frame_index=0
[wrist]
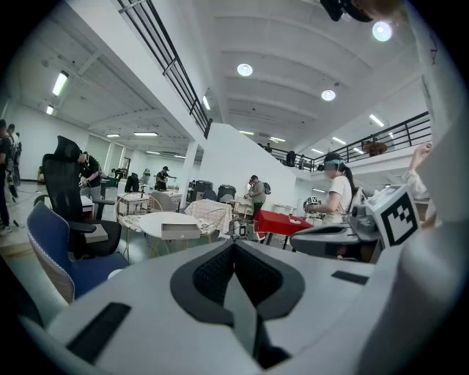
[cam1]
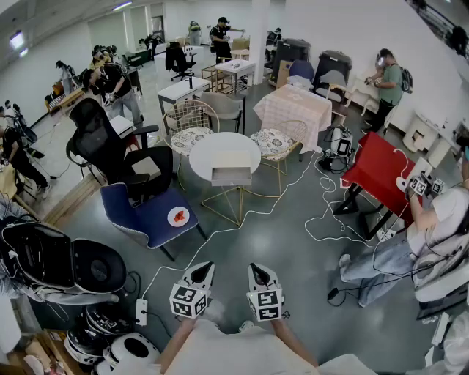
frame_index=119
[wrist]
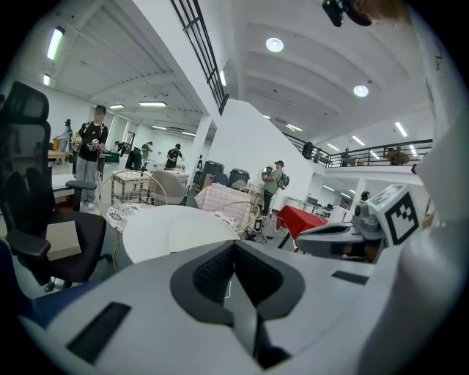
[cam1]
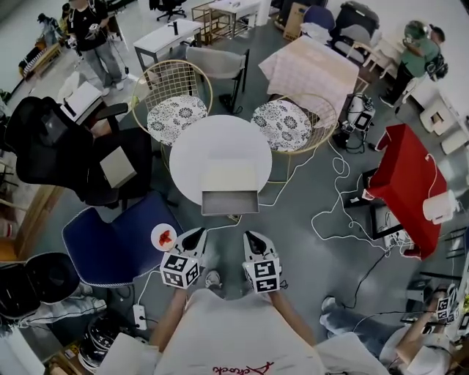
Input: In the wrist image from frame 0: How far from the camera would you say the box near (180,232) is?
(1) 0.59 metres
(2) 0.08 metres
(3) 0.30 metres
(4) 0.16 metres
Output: (1) 0.59 metres
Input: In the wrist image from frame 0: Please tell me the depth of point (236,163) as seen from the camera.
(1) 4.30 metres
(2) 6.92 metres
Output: (1) 4.30 metres
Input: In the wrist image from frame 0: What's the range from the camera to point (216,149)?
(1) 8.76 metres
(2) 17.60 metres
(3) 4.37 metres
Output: (3) 4.37 metres
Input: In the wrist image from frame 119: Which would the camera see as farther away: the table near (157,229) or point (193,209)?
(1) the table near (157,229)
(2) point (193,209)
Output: (2) point (193,209)
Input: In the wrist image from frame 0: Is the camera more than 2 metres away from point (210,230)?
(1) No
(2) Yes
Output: (1) No
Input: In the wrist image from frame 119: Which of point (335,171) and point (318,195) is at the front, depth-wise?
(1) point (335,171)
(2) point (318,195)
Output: (1) point (335,171)
